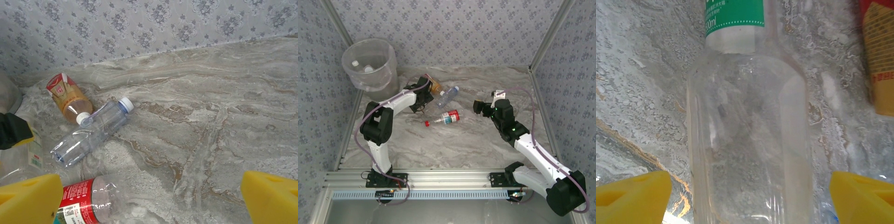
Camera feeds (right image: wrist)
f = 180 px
Input: In the wrist camera image, what side-to-side and up-down translation aligns the tool tip with the orange-labelled bottle at (878,56)? Answer in a sentence.
Output: You point straight at the orange-labelled bottle at (878,56) after moving 0.092 meters to the right and 0.052 meters up.
Input: Would the orange-labelled bottle at (878,56) remain out ahead of the end effector after it moves 0.13 meters forward?
Output: No.
